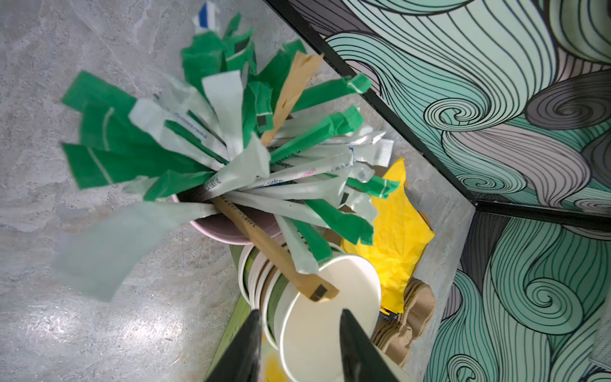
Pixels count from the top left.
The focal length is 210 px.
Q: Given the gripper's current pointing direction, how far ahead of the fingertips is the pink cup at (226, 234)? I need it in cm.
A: 6.6 cm
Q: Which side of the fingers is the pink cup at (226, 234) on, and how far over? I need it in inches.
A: left by 2.2 in
